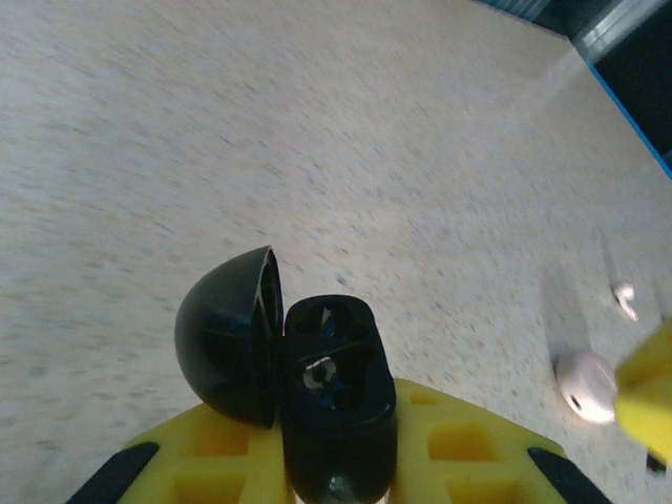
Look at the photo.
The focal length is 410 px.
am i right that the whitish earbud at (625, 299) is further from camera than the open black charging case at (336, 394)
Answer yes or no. Yes
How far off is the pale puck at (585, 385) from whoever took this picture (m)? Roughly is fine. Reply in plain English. The distance from the camera to the pale puck at (585, 385) is 0.27 meters.
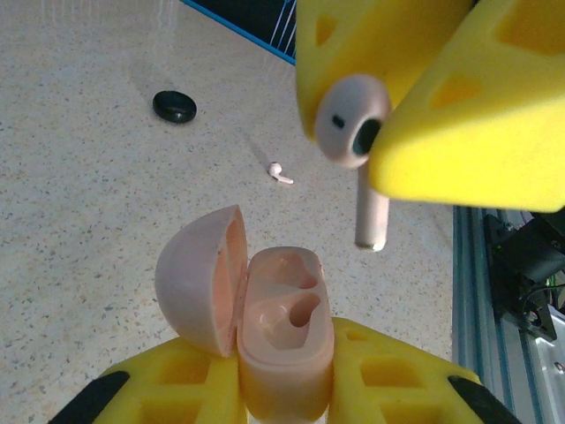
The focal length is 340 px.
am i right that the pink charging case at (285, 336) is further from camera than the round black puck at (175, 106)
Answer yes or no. No
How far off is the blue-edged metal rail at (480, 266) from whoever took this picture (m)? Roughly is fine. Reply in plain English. The distance from the camera to the blue-edged metal rail at (480, 266) is 0.43 meters.
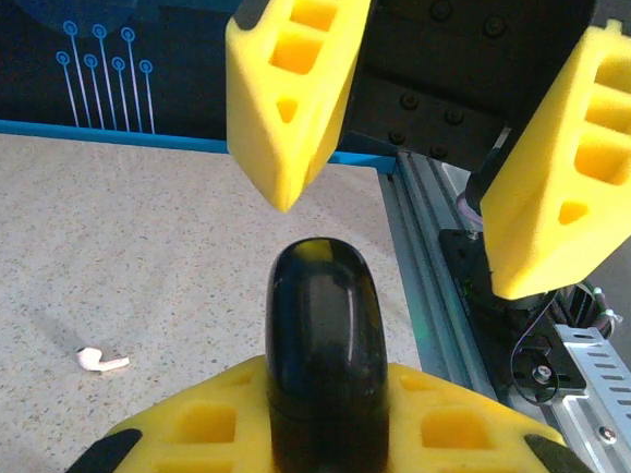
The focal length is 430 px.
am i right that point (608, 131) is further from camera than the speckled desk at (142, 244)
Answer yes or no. No
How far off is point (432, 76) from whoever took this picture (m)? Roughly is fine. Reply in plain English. The distance from the camera to point (432, 76) is 0.14 meters.
